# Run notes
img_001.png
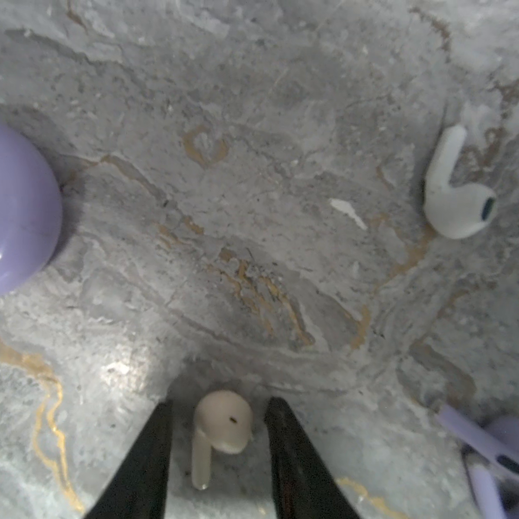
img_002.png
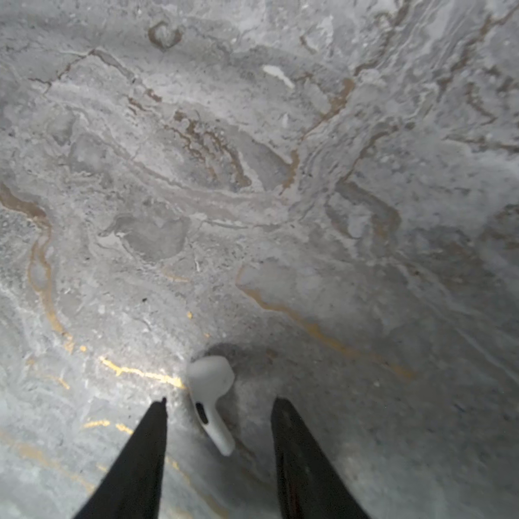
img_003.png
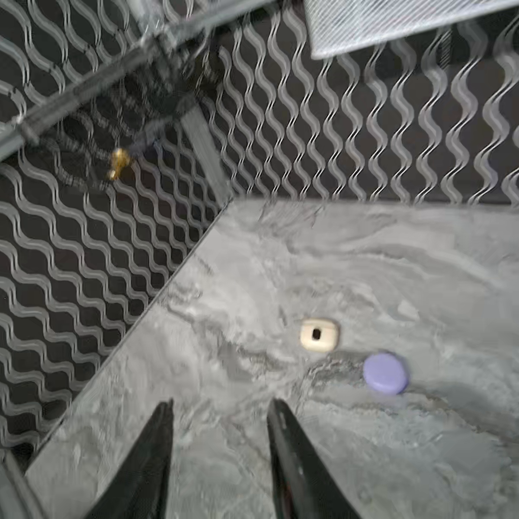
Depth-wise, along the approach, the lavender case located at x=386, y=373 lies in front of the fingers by 7.8 inches.
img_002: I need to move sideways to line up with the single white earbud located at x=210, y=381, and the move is 0.1 inches to the left.
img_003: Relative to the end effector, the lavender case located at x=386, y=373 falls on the right.
